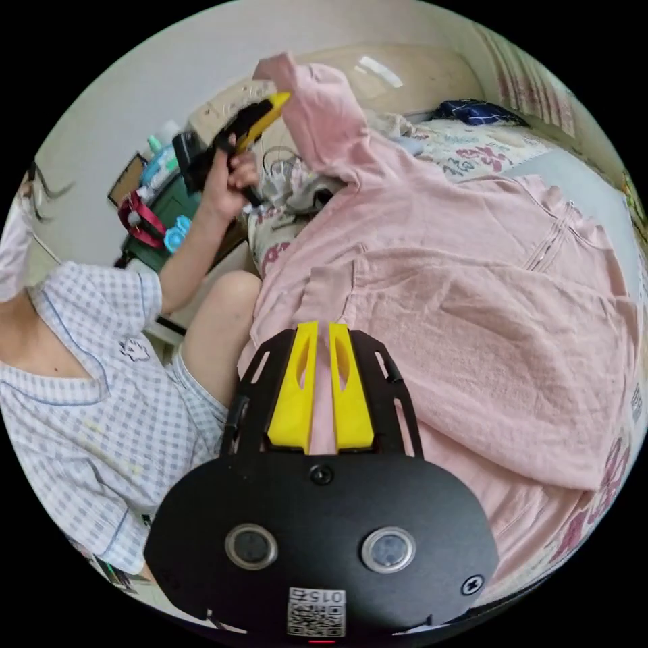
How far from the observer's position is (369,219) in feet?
1.300

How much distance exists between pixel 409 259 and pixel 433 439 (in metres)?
0.292

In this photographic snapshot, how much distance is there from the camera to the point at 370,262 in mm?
352

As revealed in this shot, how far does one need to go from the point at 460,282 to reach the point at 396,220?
208 mm

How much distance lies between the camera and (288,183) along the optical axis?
2.488ft

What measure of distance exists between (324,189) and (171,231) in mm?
918

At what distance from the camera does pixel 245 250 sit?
2.839 ft

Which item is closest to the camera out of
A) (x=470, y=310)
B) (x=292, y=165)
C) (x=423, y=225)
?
(x=470, y=310)

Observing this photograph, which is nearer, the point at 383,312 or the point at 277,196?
the point at 383,312

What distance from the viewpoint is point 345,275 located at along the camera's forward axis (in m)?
0.369

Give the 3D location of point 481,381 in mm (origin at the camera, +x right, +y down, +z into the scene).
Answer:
(200, 66, 188)

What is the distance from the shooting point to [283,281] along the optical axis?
44.0cm

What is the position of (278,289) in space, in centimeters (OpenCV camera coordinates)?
(-10.9, -9.4, 43.4)

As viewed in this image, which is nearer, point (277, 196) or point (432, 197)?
point (432, 197)

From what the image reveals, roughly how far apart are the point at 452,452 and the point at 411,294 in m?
0.239

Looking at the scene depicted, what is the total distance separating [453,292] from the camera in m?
0.253

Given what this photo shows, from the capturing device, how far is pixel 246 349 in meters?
0.398

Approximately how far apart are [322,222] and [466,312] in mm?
398

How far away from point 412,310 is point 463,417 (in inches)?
6.73

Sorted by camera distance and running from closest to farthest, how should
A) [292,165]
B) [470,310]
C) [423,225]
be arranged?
[470,310], [423,225], [292,165]

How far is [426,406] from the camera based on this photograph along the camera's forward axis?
0.698ft

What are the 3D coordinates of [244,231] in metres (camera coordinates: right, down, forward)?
(-0.416, -0.512, 0.864)

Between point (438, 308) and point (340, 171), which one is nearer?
point (438, 308)
